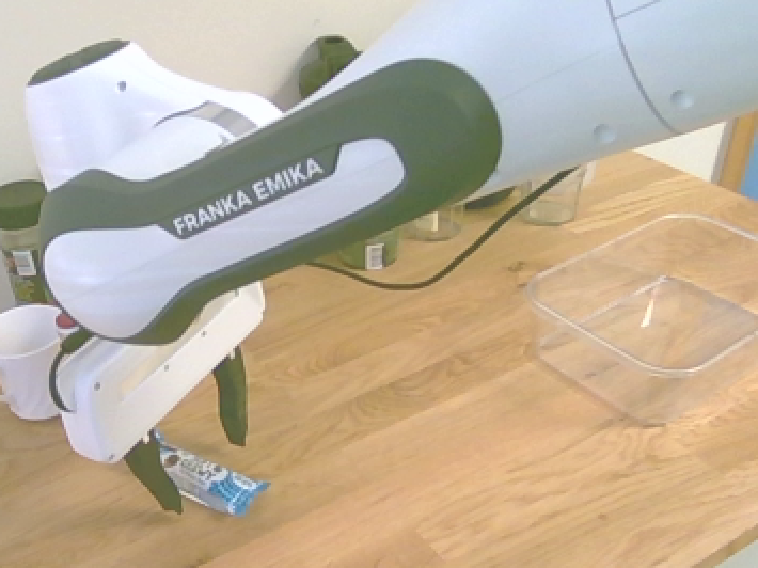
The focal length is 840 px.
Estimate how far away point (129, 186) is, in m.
0.399
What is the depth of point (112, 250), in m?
0.402
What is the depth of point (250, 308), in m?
0.674
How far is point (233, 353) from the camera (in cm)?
68.0
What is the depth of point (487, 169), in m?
0.325
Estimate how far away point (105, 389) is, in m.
0.559
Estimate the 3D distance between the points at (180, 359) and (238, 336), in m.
0.068
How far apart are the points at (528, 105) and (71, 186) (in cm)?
22.0
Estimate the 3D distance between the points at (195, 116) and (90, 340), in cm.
17.2
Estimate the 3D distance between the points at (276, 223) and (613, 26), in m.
0.149
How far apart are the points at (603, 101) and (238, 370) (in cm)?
42.2
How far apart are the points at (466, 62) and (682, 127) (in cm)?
8.8
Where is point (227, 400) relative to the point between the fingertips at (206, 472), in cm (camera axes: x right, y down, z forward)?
1.8, -6.1, -0.6
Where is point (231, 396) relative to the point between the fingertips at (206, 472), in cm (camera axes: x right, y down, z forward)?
2.2, -6.5, -1.3
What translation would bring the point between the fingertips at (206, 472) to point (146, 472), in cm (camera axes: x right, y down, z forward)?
-4.1, -0.9, -6.0
